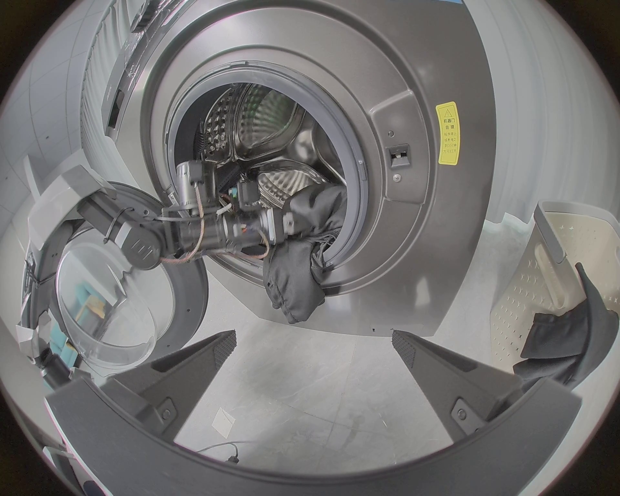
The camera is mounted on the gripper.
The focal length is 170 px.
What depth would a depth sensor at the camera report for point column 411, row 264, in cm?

21.1 centimeters.

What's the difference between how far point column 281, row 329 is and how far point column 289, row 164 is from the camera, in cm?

7.8 centimeters.

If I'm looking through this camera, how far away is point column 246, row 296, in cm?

48.6 centimeters.

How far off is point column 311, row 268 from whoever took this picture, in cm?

28.7 centimeters.

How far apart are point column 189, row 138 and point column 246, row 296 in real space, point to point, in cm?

43.2 centimeters.

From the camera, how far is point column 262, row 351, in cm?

49.1 centimeters.

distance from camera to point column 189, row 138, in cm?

20.3 centimeters.

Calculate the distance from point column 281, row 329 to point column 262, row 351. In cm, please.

9.9 centimeters.

